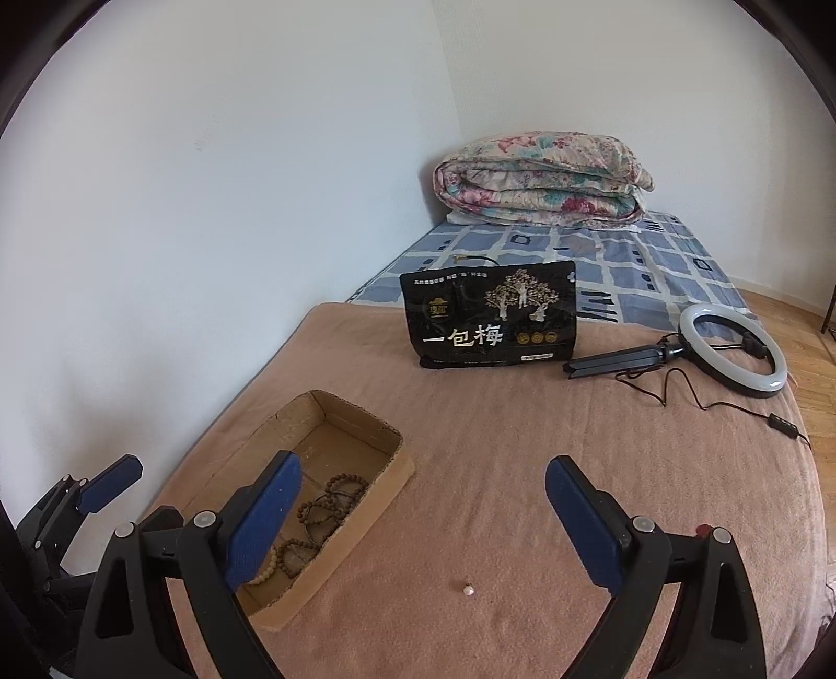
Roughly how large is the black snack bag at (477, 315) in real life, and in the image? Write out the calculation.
Actual span: about 23.2 cm
Opposite edges: (406, 320), (575, 310)
Span in the image = sqrt((575 - 406)^2 + (320 - 310)^2) = 169 px
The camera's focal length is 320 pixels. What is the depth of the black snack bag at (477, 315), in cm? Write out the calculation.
Depth = focal length * actual span / span in the image = 320 * 23.2 / 169 = 43.9 cm
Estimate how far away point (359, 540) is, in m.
0.288
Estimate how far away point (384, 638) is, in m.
0.208
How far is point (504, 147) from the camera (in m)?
0.827
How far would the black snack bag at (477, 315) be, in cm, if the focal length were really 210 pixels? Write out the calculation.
Depth = focal length * actual span / span in the image = 210 * 23.2 / 169 = 28.8 cm
